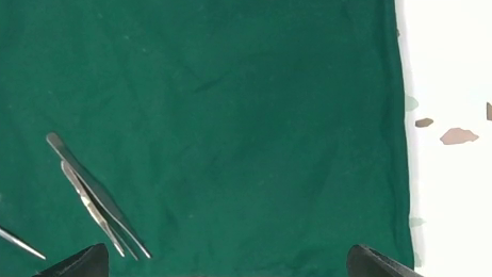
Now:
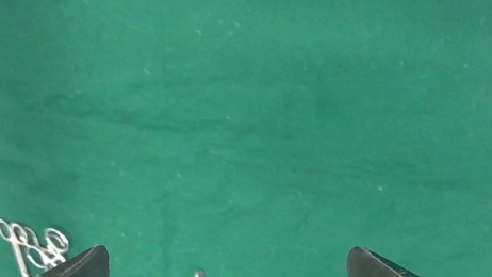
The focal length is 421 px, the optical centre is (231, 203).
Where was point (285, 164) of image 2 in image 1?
out of view
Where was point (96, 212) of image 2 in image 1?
out of view
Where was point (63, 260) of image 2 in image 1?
out of view
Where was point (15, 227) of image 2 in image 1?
out of view
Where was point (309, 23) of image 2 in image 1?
out of view
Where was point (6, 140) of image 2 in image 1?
out of view
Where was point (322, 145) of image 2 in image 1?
out of view
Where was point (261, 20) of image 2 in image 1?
out of view
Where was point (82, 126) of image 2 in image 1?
out of view
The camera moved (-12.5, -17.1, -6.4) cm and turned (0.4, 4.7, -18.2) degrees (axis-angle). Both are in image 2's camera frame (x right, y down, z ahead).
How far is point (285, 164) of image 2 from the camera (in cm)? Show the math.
Match in image 1: out of view, so can't triangulate
Depth ≈ 32.2 cm
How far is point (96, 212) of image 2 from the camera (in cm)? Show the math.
Match in image 1: out of view, so can't triangulate
Depth ≈ 42.6 cm
